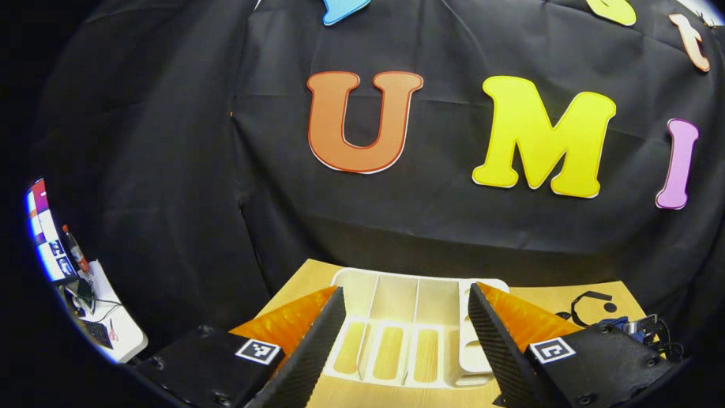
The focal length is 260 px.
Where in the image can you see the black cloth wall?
(170,134)

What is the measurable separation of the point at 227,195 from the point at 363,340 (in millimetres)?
622

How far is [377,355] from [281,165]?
0.589 meters

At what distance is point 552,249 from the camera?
48.3cm

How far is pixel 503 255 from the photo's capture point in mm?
539

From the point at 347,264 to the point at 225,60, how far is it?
80.1 centimetres

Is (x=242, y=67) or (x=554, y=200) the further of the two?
(x=242, y=67)

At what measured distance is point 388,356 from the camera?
1.355 feet

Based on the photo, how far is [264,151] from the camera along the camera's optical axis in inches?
27.22

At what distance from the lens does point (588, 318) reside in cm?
36.9

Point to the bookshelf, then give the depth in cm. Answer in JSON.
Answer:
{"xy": [414, 327], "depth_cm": 47.5}

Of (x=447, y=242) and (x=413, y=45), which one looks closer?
(x=413, y=45)

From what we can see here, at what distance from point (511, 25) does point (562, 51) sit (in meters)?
0.136

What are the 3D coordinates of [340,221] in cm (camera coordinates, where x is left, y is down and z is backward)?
(6.0, 5.5, -67.9)

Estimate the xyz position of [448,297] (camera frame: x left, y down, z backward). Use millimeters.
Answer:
(-156, 208, -430)

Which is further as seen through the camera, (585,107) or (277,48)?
(277,48)

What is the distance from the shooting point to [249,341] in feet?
0.248

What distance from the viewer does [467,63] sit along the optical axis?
1.392 feet

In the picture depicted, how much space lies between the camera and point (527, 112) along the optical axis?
400 mm
